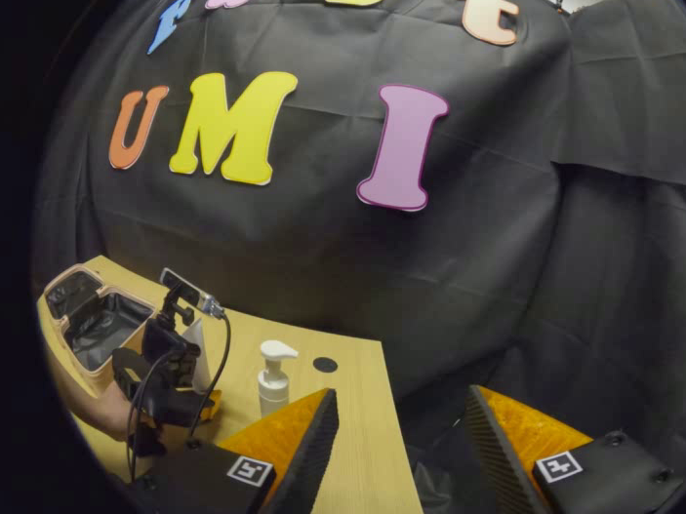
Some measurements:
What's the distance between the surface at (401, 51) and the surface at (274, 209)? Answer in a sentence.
The distance is about 55.1 cm.

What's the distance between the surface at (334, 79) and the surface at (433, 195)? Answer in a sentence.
The distance is about 41.1 cm.

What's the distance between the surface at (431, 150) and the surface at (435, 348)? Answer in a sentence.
The distance is about 59.9 cm.

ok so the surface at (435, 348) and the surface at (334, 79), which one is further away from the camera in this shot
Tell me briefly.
The surface at (435, 348).

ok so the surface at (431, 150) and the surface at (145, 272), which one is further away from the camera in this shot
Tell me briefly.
The surface at (145, 272).

